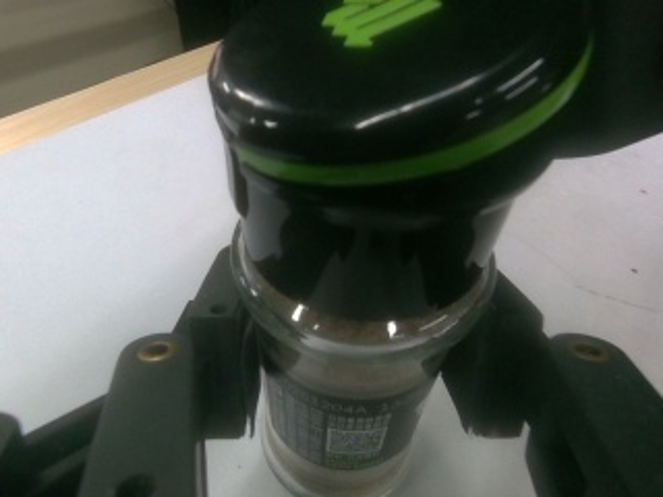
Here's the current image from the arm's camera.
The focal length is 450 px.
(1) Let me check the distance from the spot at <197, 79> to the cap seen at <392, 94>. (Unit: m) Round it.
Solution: 0.32 m
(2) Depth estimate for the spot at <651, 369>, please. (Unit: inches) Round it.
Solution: 6 in
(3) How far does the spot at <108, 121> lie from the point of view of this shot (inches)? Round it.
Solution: 11 in
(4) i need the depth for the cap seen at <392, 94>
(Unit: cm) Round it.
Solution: 4 cm
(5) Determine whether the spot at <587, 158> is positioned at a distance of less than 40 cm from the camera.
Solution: yep
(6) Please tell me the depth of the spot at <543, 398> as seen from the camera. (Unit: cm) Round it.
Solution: 6 cm
